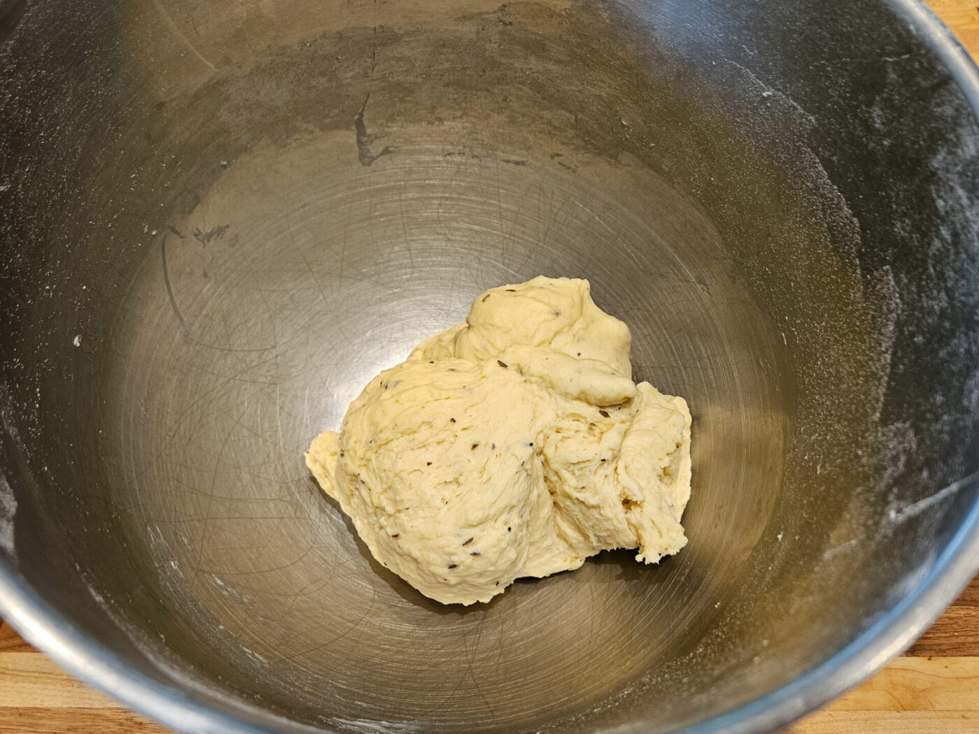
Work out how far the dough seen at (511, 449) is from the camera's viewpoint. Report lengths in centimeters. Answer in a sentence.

The dough seen at (511, 449) sits 31.8 cm from the camera.

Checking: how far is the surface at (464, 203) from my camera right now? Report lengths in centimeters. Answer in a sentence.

From where the picture was taken, the surface at (464, 203) is about 39.7 cm away.

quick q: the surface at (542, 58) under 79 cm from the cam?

Yes.

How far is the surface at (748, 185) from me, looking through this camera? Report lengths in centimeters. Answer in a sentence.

The camera is separated from the surface at (748, 185) by 34.8 cm.

